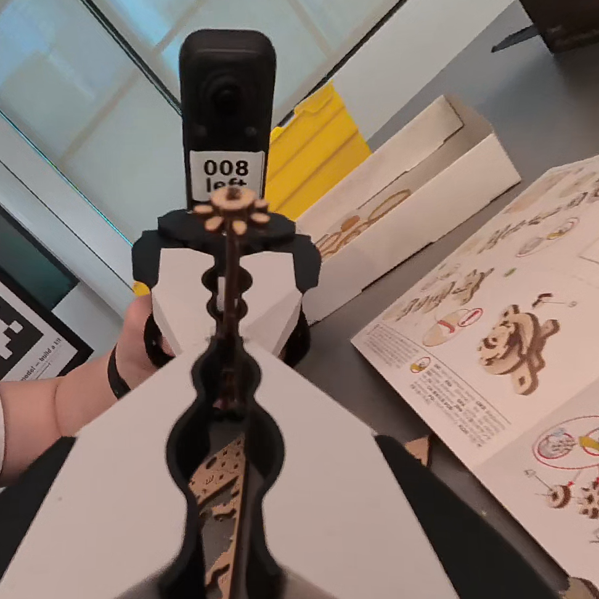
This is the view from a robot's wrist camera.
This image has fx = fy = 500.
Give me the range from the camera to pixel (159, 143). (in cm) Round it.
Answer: 288 cm
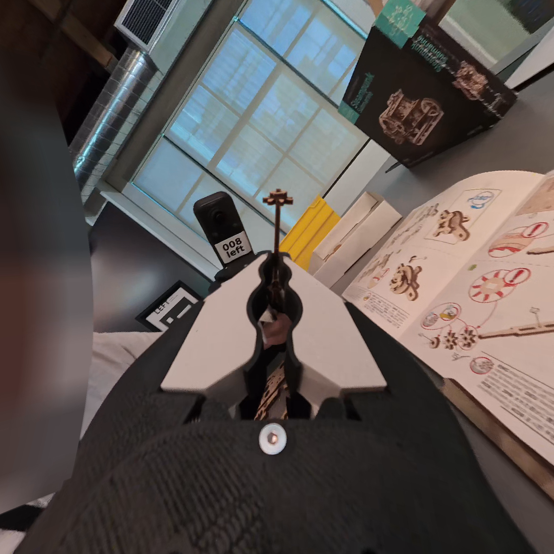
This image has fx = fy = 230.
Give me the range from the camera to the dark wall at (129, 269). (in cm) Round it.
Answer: 156 cm
